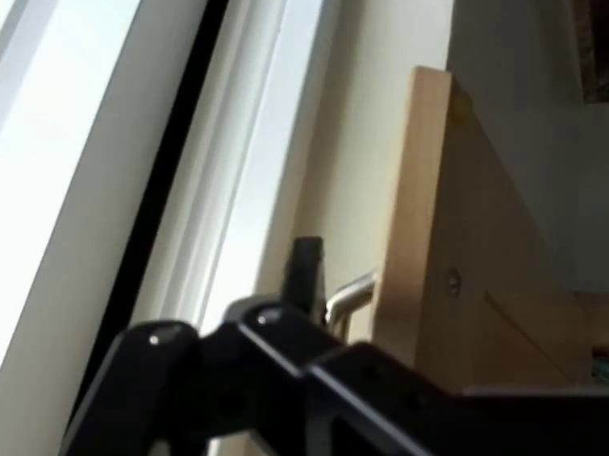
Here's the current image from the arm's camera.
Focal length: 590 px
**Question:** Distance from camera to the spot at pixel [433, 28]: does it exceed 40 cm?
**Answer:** no

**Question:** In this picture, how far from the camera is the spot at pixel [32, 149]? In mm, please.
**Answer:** about 279 mm

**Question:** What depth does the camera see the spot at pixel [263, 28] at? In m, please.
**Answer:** about 0.287 m

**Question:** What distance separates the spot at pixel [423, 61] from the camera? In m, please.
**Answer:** about 0.245 m

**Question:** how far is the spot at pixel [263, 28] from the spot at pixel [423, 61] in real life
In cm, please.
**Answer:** about 8.5 cm

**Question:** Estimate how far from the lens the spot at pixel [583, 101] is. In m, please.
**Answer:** about 0.865 m

